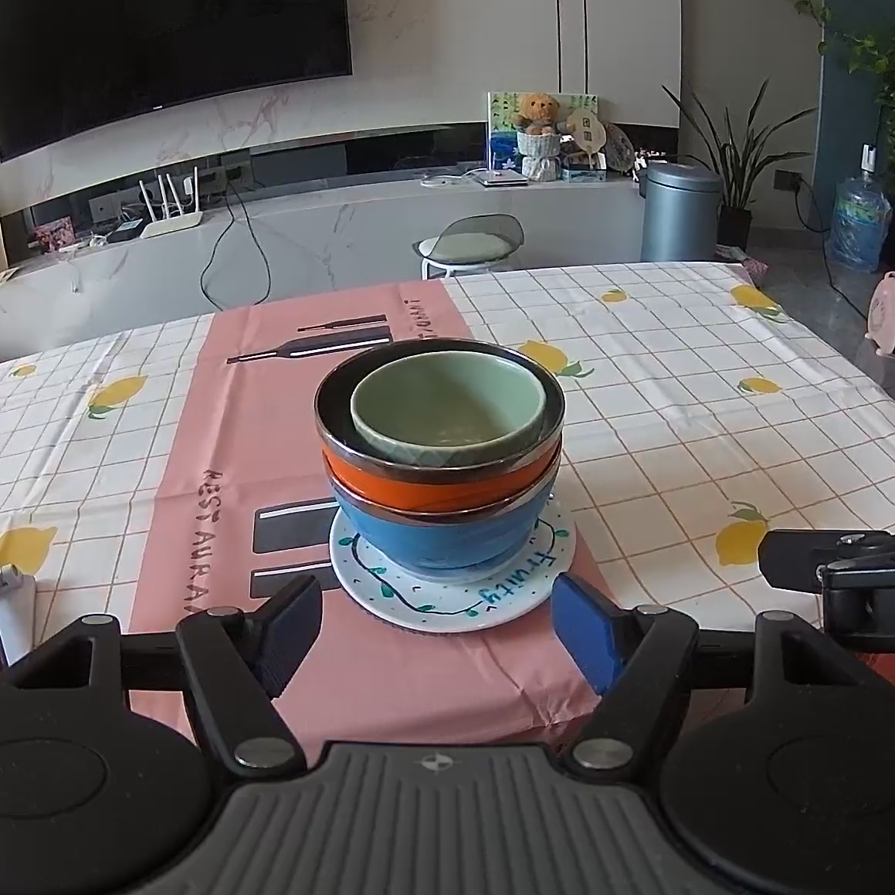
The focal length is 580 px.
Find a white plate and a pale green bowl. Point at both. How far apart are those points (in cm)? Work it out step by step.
White plate: at (395, 595), depth ≈ 30.4 cm
Pale green bowl: at (439, 408), depth ≈ 31.5 cm
Offset across the image ≈ 10.4 cm
Depth offset = 31.5 − 30.4 = 1.1 cm
Distance = √(offset across the image² + depth offset²) = √(10.4² + 1.1²) = 10.5 cm
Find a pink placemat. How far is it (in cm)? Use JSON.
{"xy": [245, 452], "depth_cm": 43.7}
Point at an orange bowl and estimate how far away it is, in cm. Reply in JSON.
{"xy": [434, 498], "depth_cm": 25.8}
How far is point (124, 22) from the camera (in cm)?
115.3
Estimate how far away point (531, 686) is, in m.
0.270
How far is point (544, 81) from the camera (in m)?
1.589
